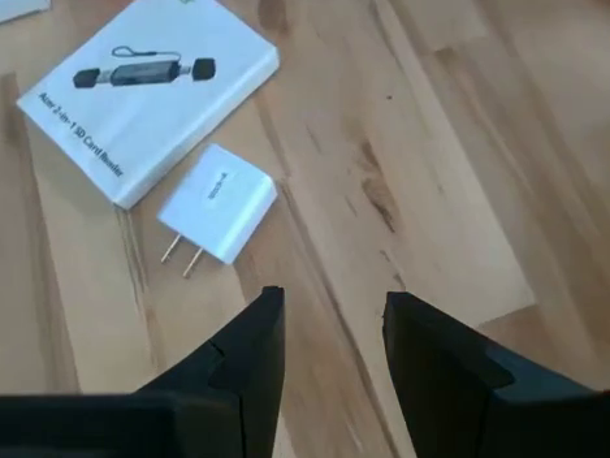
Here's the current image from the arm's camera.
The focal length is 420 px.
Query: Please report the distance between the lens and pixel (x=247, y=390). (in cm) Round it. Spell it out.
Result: Six centimetres.
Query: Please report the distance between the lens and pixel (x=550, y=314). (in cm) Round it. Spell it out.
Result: Twenty centimetres.
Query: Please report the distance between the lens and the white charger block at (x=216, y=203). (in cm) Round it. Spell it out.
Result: Nineteen centimetres.
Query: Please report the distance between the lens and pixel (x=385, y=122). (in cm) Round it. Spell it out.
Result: Twenty-three centimetres.
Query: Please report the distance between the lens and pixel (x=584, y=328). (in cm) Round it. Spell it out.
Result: Twenty centimetres.
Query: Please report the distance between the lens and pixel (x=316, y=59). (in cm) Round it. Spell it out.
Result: Twenty-four centimetres.
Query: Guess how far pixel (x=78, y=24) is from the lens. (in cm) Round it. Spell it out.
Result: Twenty-five centimetres.
